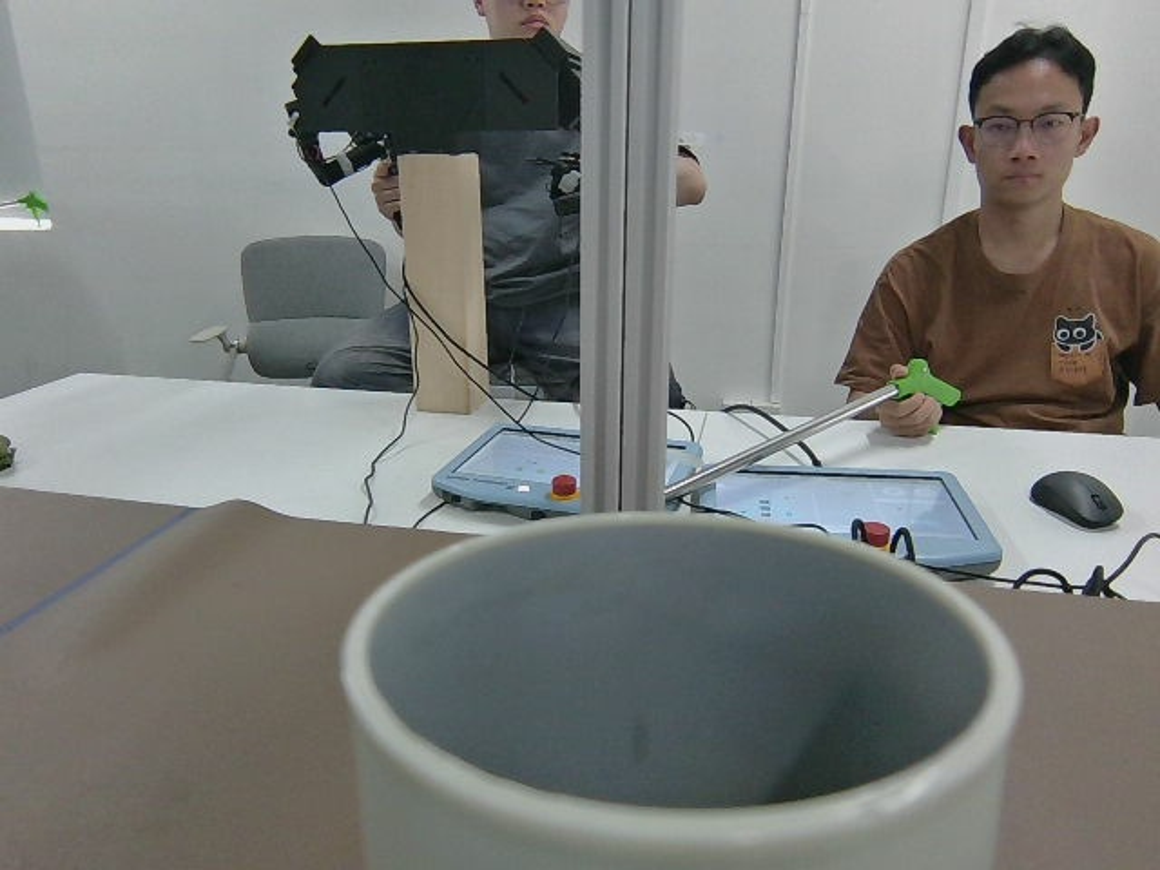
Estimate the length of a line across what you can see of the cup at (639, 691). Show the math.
Real size ≈ 8.4 cm
Endpoints: (347, 691), (1019, 691)
Size in the image = 1019 - 347 = 672 px
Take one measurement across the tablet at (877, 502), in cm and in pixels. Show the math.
Real size ≈ 27.8 cm
Endpoints: (748, 469), (990, 532)
Size in the image = √((990 - 748)² + (532 - 469)²) = 250 px
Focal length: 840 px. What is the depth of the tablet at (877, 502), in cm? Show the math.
Depth = focal length · real size / size in the image = 840 · 27.8 / 250 = 93.4 cm
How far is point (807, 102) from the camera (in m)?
2.27
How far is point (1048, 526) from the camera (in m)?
0.94
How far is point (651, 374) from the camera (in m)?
0.60
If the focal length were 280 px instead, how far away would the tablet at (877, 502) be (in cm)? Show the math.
Depth = focal length · real size / size in the image = 280 · 27.8 / 250 = 31.1 cm
